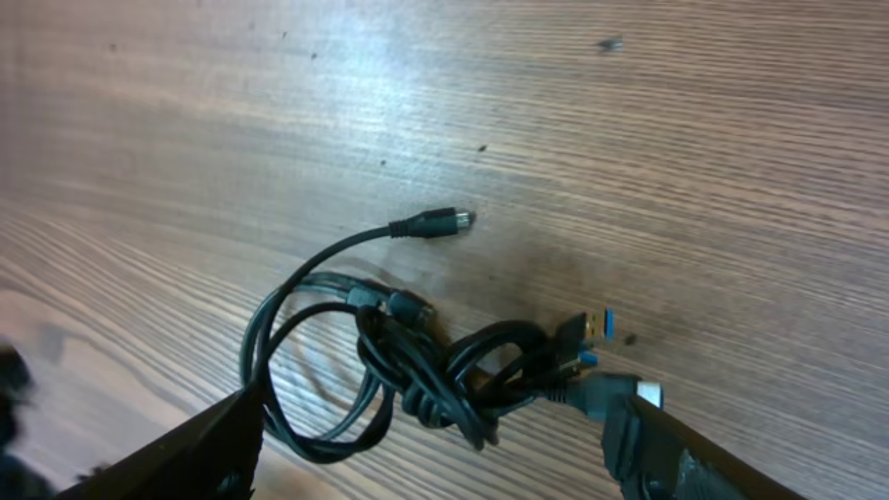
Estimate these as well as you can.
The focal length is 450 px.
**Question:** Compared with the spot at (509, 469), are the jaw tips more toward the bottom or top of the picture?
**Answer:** Top.

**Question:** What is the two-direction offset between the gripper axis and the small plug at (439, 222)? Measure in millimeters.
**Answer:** Left 1 mm, then down 23 mm.

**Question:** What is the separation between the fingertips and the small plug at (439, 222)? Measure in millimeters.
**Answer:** 172 mm.

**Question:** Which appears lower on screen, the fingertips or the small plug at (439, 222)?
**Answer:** The fingertips.

